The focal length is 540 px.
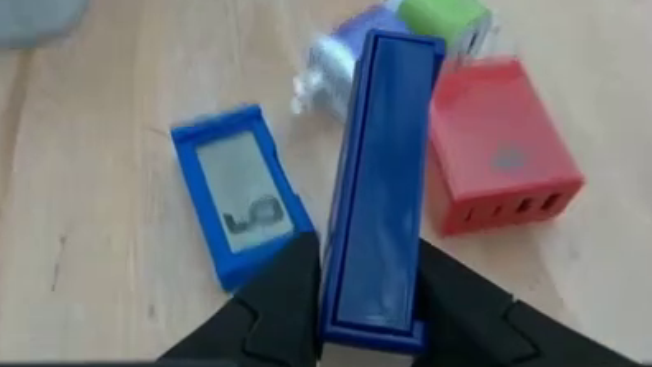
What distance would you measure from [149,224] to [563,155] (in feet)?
0.474

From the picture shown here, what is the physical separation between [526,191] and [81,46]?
0.196 m

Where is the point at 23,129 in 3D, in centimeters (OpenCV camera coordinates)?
(-12.3, -2.2, 21.0)

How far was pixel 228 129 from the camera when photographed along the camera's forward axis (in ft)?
0.637

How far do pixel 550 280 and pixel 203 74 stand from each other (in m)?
0.158

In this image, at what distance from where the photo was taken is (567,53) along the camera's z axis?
239mm

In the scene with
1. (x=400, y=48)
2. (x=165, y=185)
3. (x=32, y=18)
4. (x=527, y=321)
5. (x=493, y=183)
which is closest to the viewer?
(x=527, y=321)

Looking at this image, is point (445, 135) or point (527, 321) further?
point (445, 135)

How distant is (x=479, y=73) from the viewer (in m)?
0.193

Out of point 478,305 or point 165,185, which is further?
point 165,185

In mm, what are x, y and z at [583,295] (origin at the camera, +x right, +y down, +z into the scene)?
(85, 37, 181)

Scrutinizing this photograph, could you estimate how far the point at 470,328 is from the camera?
0.067m

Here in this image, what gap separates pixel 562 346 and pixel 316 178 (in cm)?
14.4

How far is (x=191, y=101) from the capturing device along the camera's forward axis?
219mm

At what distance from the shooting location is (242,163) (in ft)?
0.620

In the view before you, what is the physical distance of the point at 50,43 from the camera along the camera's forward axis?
0.235 meters

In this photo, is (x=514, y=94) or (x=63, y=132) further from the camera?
(x=63, y=132)

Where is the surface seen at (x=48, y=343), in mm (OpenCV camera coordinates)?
(-89, 51, 168)

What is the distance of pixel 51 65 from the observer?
22.8 cm

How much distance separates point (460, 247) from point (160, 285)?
10.4cm

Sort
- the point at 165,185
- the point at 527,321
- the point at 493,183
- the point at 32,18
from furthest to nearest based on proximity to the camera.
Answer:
the point at 32,18 > the point at 165,185 > the point at 493,183 > the point at 527,321

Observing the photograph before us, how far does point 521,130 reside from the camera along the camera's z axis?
18.2 cm

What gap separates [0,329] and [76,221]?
0.139 feet
